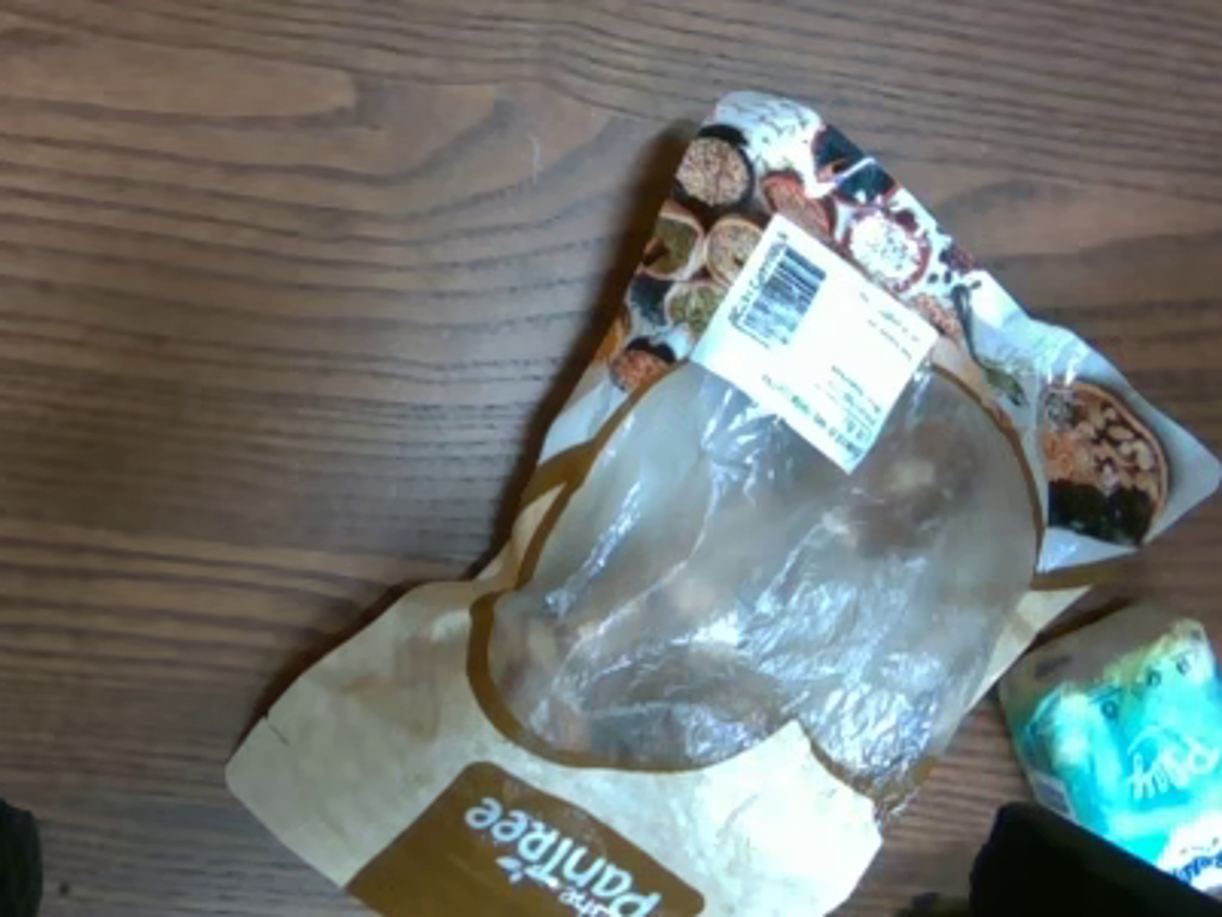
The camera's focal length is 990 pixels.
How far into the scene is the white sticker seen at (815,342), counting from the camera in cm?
22 centimetres

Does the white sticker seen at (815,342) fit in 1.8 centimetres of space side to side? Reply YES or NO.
NO

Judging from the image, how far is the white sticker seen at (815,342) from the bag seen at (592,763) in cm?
11 centimetres

